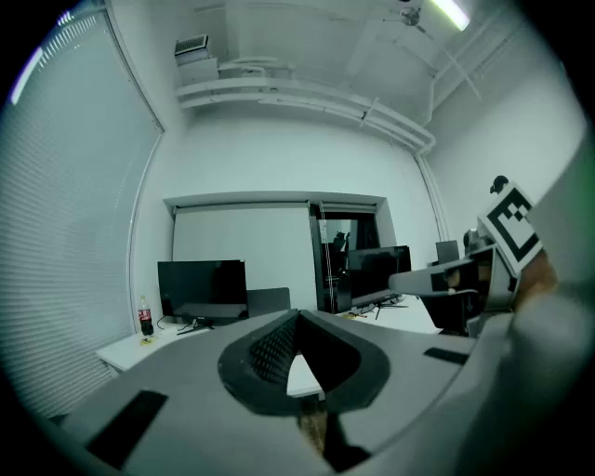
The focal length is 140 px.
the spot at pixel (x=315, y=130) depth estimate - 1.418 meters
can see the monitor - 1
